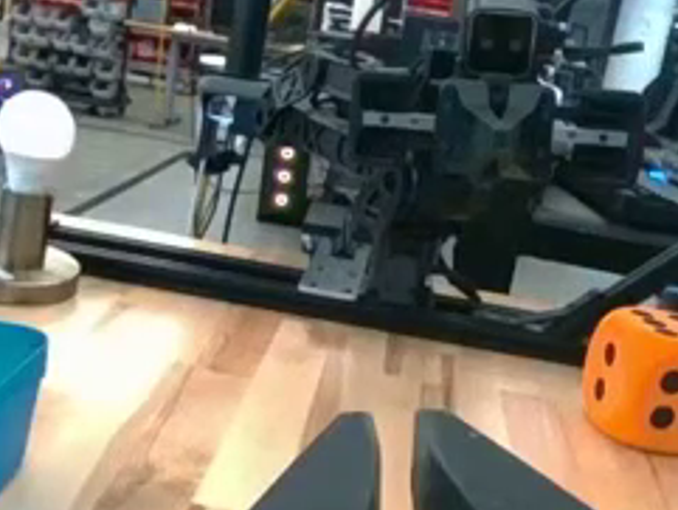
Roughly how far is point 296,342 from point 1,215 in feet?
0.826

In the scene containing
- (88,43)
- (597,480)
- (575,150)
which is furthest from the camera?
(88,43)

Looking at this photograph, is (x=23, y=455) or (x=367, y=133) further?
(x=367, y=133)

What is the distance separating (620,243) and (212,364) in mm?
603

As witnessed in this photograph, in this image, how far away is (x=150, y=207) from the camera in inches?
153.53

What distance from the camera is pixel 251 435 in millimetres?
543

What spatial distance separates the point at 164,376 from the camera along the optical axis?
0.605 m

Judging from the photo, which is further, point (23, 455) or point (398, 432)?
point (398, 432)

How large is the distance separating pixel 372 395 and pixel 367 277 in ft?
0.595

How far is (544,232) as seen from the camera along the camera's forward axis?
1.086 metres

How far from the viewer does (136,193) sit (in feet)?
13.319

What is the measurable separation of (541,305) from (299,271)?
0.763ft

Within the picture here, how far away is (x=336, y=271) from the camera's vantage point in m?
0.819

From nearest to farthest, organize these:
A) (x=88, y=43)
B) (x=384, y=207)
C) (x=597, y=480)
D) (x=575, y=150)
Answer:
(x=597, y=480) → (x=575, y=150) → (x=384, y=207) → (x=88, y=43)

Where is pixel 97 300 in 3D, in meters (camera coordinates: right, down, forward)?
(-0.196, 0.037, 0.729)

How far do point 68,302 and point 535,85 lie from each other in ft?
1.279

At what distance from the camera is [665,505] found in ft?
1.788

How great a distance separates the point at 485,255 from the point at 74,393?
24.40 inches

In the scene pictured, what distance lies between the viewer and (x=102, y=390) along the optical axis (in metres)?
0.570

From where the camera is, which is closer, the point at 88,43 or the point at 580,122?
the point at 580,122

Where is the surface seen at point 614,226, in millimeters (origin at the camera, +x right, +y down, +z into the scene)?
(327, -33, 1095)

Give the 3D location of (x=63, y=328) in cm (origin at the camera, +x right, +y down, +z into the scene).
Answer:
(-20.2, 5.4, 65.9)

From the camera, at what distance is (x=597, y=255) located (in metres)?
1.077
